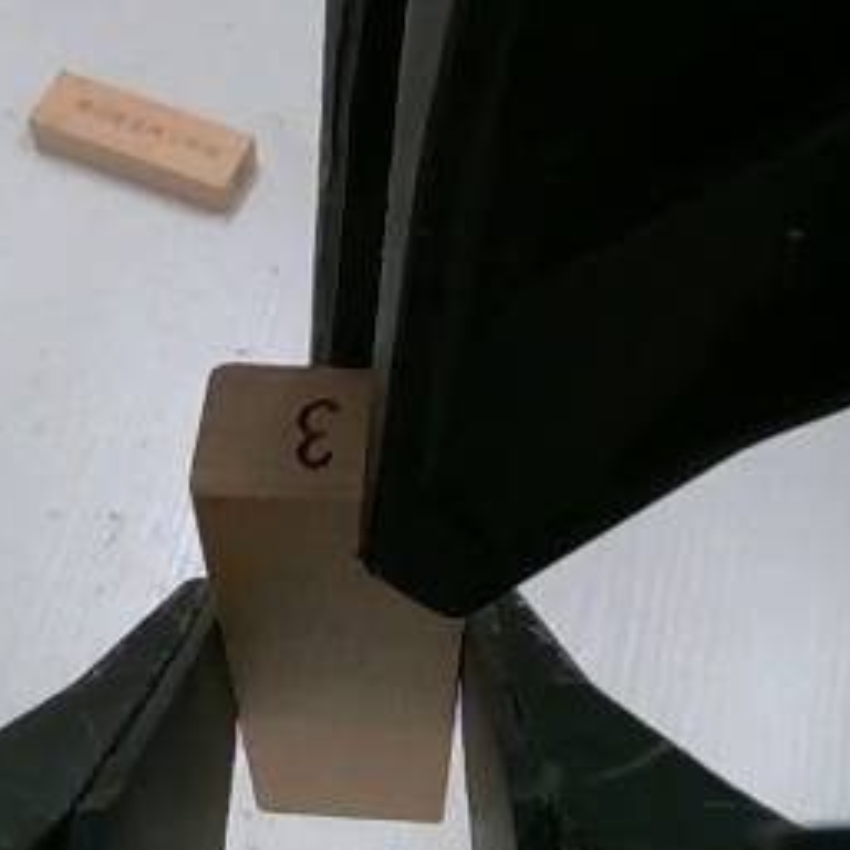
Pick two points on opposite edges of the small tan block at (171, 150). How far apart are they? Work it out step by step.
Real size ≈ 7.9 cm
Edges: (36, 103), (246, 177)
Size in the image = √((246 - 36)² + (177 - 103)²) = 223 px
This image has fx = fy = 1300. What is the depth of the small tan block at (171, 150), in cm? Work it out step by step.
Distance = focal length × real size / size in the image = 1300 × 7.9 / 223 = 46.1 cm
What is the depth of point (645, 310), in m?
0.087
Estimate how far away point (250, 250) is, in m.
0.438
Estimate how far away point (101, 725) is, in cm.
9.9
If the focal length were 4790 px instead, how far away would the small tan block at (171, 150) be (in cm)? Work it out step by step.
Distance = focal length × real size / size in the image = 4790 × 7.9 / 223 = 169.7 cm
